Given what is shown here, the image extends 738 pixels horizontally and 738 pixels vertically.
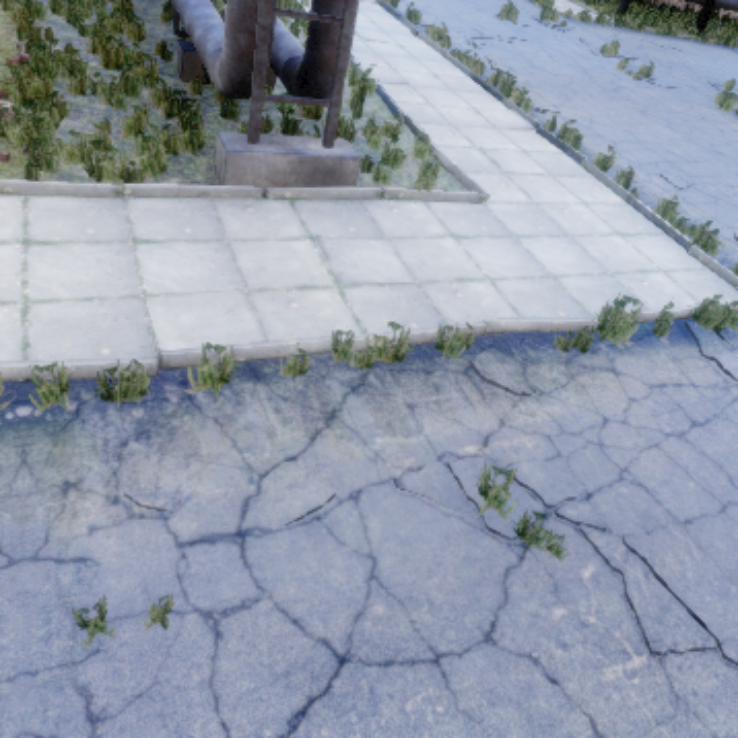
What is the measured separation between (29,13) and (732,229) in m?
13.0

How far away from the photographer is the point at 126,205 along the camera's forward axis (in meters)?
7.76

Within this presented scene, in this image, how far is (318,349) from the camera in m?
6.34

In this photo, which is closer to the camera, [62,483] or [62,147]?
[62,483]

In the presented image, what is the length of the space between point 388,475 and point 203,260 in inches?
131

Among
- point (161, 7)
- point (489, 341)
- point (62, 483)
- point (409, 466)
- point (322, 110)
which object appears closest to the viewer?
point (62, 483)

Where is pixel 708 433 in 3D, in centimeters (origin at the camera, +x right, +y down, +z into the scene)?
(349, 65, 658)

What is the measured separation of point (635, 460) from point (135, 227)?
5.79 m

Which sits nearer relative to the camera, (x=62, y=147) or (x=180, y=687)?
(x=180, y=687)

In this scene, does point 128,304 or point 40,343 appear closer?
point 40,343

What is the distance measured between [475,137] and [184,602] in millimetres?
10046

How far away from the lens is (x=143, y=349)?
5991 mm

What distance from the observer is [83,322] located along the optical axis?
611cm

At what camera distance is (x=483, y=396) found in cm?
636

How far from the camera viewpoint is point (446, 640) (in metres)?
4.44

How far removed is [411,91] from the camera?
13211mm

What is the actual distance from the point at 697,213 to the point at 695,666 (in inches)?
355

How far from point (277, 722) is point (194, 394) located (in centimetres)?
270

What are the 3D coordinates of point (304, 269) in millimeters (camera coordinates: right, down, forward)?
(-711, -1149, 7458)

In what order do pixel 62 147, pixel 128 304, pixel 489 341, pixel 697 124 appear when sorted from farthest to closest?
pixel 697 124, pixel 62 147, pixel 489 341, pixel 128 304

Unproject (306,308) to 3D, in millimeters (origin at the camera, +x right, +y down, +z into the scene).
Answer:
(-634, -653, 6906)

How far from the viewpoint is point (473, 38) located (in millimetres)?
18133

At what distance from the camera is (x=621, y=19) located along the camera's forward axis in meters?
26.4
